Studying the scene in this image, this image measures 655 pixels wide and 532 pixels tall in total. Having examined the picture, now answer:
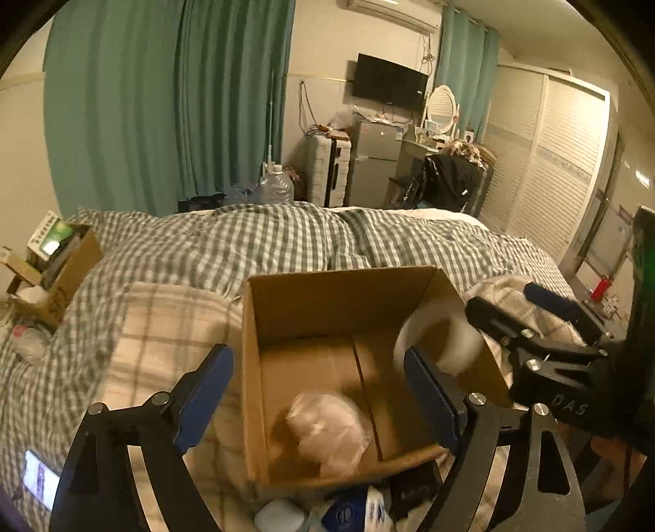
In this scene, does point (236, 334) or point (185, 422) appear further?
point (236, 334)

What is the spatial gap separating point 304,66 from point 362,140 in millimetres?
857

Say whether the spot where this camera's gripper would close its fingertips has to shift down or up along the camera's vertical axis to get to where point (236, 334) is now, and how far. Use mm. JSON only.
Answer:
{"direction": "down", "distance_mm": 25}

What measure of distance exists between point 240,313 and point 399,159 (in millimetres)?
2220

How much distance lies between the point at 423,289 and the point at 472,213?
268.9 centimetres

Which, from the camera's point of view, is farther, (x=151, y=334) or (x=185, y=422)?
(x=151, y=334)

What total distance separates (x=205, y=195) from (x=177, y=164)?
40.9cm

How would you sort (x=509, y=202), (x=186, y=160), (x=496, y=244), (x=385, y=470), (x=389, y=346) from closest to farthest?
(x=385, y=470)
(x=389, y=346)
(x=496, y=244)
(x=186, y=160)
(x=509, y=202)

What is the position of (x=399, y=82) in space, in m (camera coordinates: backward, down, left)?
(-1.673, -1.791, -0.744)

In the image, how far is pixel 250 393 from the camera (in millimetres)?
173

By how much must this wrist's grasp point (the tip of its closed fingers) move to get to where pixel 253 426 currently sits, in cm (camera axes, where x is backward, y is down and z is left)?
(-3.2, 7.6, 4.8)

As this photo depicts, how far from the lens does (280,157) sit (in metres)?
2.04

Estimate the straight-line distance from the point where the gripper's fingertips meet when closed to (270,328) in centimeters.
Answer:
16.6

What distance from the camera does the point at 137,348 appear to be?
0.690ft

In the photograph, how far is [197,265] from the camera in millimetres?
300

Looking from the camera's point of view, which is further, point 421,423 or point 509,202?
point 509,202

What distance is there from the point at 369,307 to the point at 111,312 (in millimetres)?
319

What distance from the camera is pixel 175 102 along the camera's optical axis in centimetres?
143.1

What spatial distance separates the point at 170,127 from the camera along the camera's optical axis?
57.82 inches

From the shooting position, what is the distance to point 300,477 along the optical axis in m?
0.19

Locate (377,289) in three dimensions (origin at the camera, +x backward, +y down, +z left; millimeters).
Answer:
(-279, 11, -67)

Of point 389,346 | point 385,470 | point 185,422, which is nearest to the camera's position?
point 185,422

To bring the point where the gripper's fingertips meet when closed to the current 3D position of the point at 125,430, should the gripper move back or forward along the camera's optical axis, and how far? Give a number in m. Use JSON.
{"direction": "back", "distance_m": 0.079}

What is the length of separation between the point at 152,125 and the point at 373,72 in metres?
1.81

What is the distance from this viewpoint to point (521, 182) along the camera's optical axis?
1.78 meters

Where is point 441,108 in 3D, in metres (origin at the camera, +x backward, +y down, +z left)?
(-1.864, -1.721, -1.240)

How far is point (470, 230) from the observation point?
505mm
